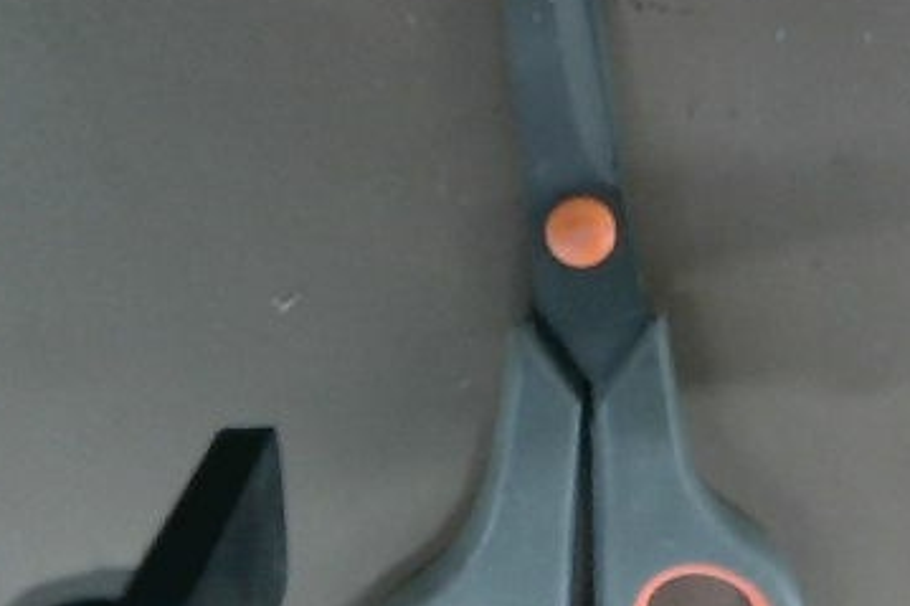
Input: Given the gripper's current pointing direction, how far ahead of the fingertips is the scissors, in cm?
Output: 1.6 cm
Input: Where is the scissors left-right relative to the gripper fingers, and how far, in cm?
Output: left by 0.6 cm
